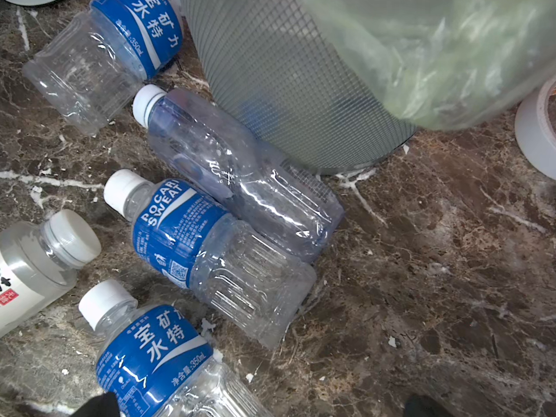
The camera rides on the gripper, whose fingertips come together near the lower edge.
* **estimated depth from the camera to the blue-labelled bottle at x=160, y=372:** 6.7 inches
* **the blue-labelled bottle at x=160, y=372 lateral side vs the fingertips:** Left
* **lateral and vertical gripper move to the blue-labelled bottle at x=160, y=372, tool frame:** Left by 2.2 inches, down by 2.0 inches
